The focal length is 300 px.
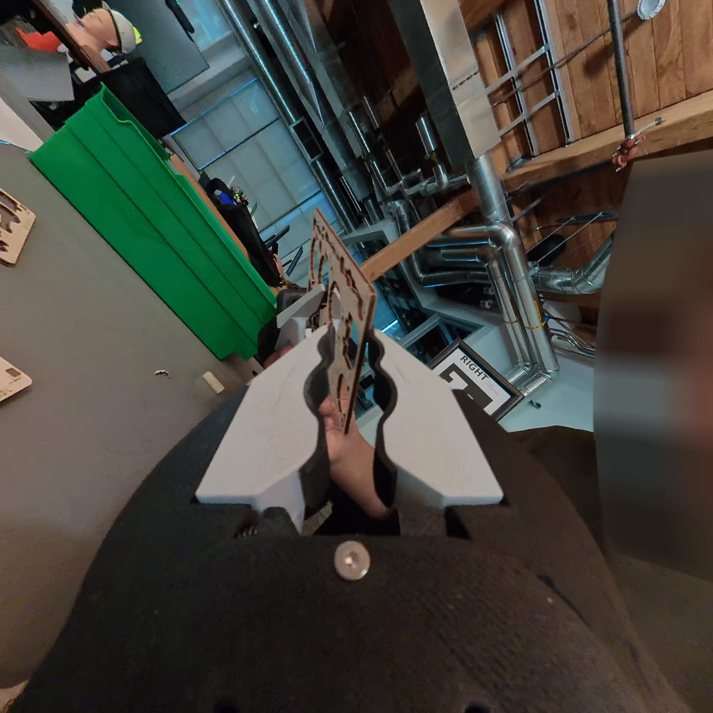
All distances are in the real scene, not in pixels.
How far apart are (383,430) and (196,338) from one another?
365 mm

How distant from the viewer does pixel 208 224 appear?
335 mm

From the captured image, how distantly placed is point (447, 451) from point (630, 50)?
10.253ft

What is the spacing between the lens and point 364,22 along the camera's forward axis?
3.436 metres

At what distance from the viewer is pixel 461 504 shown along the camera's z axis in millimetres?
63

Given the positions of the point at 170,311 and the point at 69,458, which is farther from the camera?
the point at 170,311

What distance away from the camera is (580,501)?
0.918 feet

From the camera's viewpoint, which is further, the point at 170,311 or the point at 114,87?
the point at 114,87

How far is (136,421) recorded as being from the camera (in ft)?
0.632

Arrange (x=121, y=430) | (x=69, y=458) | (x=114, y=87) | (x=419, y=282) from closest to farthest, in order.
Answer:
(x=69, y=458) → (x=121, y=430) → (x=114, y=87) → (x=419, y=282)

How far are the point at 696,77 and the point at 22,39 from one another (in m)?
6.400

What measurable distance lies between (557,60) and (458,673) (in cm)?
343.1

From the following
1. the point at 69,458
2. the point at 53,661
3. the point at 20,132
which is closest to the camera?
the point at 53,661

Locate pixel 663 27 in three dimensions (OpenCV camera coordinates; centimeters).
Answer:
(174.7, -187.4, 170.5)

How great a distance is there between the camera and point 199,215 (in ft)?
1.085

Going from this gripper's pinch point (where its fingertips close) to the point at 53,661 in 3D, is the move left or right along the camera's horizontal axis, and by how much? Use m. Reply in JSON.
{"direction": "left", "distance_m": 0.044}

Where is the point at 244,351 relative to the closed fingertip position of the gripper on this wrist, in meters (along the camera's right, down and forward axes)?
(-0.149, 0.007, 0.244)

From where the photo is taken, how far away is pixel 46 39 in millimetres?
2764

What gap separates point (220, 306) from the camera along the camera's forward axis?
1.219 feet

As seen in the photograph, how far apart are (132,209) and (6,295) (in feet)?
0.651

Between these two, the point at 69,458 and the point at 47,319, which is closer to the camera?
the point at 69,458

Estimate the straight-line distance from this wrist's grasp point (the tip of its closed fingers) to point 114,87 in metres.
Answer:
3.266

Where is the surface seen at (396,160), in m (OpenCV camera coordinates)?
(0.556, -2.752, 4.203)

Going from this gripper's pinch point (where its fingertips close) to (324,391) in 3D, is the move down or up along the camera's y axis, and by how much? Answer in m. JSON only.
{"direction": "down", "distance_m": 0.027}

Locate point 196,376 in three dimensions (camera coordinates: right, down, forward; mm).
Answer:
(-166, 21, 310)

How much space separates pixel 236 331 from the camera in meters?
0.386

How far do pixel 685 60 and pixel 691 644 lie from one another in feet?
9.620
